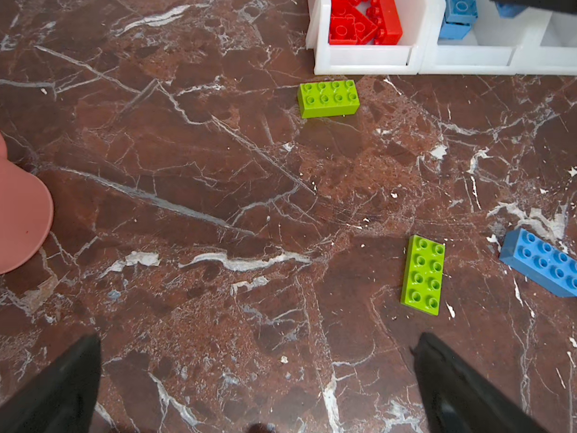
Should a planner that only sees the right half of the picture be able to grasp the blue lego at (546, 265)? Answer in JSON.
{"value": "yes"}

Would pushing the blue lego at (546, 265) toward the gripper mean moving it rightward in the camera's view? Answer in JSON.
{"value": "no"}

